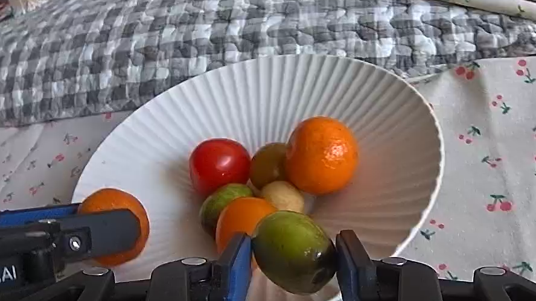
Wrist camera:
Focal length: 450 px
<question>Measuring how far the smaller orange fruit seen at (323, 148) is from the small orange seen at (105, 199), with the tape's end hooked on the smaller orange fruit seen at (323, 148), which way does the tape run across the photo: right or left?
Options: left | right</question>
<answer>left</answer>
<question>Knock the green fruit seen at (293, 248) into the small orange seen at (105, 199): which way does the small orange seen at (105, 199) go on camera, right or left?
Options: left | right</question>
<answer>left</answer>
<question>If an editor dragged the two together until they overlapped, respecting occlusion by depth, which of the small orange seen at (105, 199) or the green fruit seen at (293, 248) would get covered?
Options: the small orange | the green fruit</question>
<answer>the small orange</answer>
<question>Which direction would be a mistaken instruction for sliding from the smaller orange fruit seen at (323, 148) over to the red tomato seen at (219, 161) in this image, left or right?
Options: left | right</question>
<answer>right</answer>
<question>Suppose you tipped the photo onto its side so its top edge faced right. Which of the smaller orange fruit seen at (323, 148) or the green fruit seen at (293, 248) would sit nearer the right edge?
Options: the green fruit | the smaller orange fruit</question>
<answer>the smaller orange fruit</answer>
